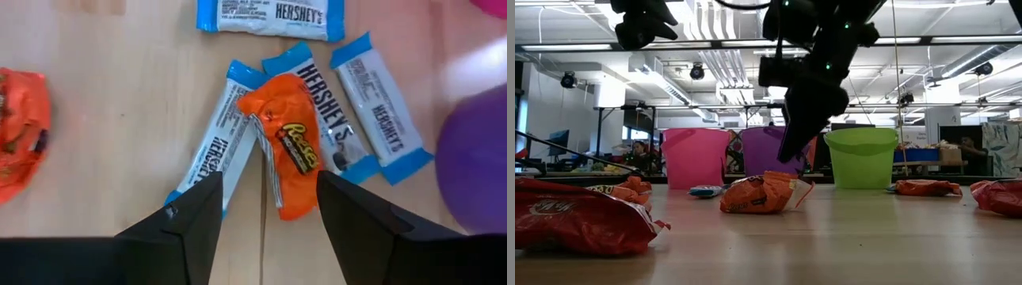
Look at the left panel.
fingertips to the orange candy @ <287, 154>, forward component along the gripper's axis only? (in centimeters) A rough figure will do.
To be level with the orange candy @ <287, 154>, the gripper must still advance 4 cm.

